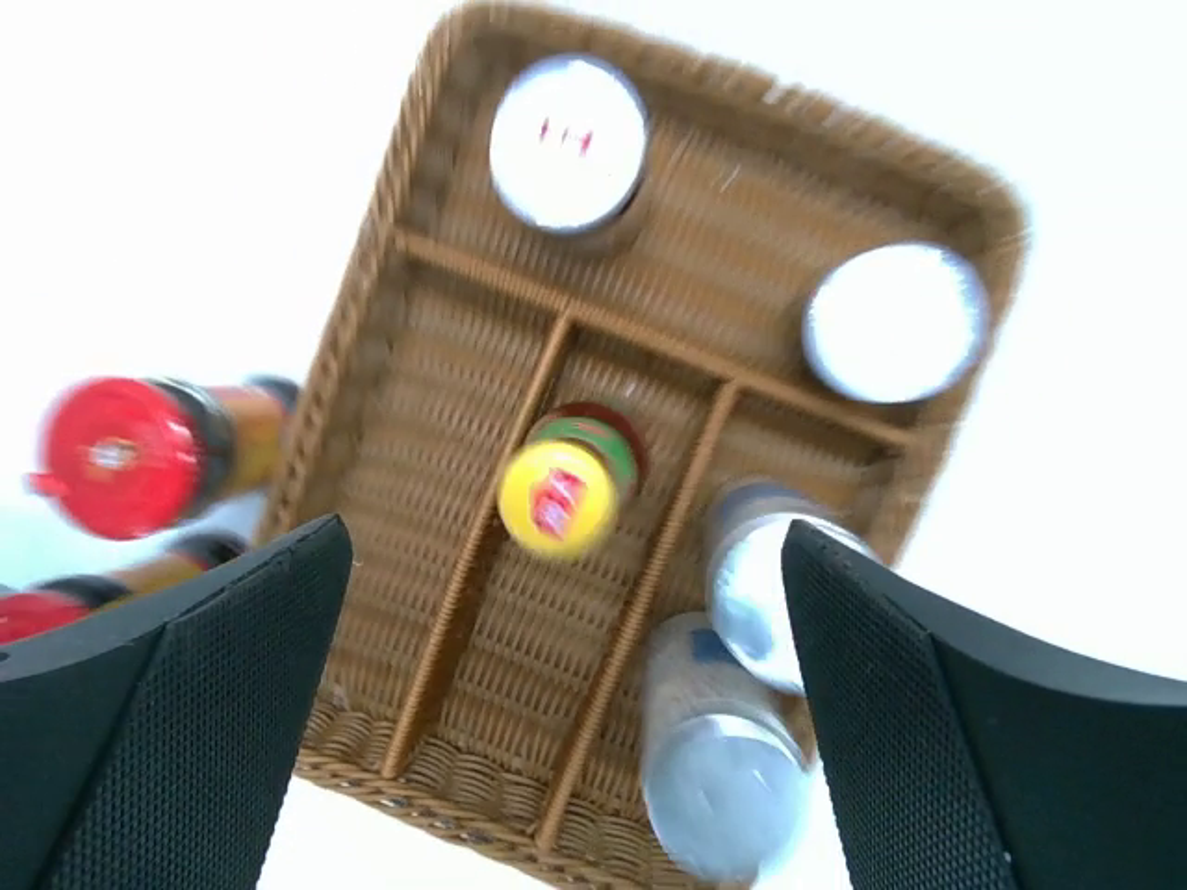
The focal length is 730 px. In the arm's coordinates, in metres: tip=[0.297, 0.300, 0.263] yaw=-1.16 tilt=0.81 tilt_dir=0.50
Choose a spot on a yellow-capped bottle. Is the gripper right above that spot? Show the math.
Yellow-capped bottle: at (559, 497)
Spot straight below the gripper: (591, 497)
Offset right in the image ≈ -0.009 m
Offset up in the image ≈ 0.000 m
Image right, in the arm's axes = (cos(yaw), sin(yaw)) = (cos(-1.16), sin(-1.16)) = (0.399, -0.917)
Image up, in the arm's axes = (-sin(yaw), cos(yaw)) = (0.917, 0.399)
Move = offset right × image right + offset up × image up = -0.009 × (0.399, -0.917) + 0.000 × (0.917, 0.399) = (-0.004, 0.008) m
Target = tip + move = (0.297, 0.300) + (-0.004, 0.008) = (0.293, 0.308) m
Distance to move = √((-0.004)² + 0.008²) = 0.009 m
Lined up (within 0.02 m)? 0.009 < 0.02, so yes
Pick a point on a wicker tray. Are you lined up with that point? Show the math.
Wicker tray: at (381, 334)
Spot straight below the gripper: (591, 497)
Offset right in the image ≈ -0.127 m
Offset up in the image ≈ 0.060 m
Image right, in the arm's axes = (cos(yaw), sin(yaw)) = (cos(-1.16), sin(-1.16)) = (0.399, -0.917)
Image up, in the arm's axes = (-sin(yaw), cos(yaw)) = (0.917, 0.399)
Move = offset right × image right + offset up × image up = -0.127 × (0.399, -0.917) + 0.060 × (0.917, 0.399) = (0.004, 0.140) m
Target = tip + move = (0.297, 0.300) + (0.004, 0.140) = (0.301, 0.440) m
Distance to move = √(0.004² + 0.140²) = 0.140 m
Lined up (within 0.02 m)? 0.140 ≥ 0.02, so no
